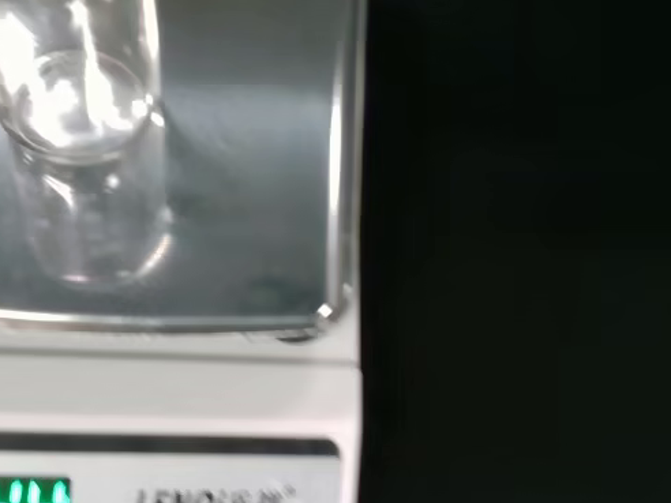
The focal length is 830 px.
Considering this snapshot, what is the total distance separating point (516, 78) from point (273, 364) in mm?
171

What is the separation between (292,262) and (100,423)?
0.07 meters

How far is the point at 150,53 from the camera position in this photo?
0.28 meters

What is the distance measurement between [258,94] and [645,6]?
195mm

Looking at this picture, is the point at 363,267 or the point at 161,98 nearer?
the point at 161,98

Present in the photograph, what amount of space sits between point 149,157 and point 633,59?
0.22 m

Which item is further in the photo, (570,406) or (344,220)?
(570,406)

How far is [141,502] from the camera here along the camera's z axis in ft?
0.78

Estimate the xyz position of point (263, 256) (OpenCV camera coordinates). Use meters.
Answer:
(-0.022, 0.002, 0.252)

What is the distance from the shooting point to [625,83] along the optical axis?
0.35 metres

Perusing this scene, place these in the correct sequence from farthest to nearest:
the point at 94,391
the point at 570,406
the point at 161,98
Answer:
the point at 570,406
the point at 161,98
the point at 94,391

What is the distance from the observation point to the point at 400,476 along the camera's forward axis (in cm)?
29.1

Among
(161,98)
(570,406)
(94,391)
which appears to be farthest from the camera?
(570,406)

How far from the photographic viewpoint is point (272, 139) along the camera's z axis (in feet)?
0.89

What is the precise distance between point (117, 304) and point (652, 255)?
0.688 ft

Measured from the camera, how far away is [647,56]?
1.184 ft

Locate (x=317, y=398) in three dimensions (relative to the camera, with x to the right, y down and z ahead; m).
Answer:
(-0.006, 0.044, 0.251)

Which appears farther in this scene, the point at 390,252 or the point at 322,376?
the point at 390,252

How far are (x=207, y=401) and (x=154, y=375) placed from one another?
0.02 meters

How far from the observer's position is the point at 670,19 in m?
0.37

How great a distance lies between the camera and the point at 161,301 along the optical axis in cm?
24.1

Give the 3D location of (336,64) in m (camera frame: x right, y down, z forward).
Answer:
(0.000, -0.065, 0.288)

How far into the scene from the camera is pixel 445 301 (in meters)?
0.31
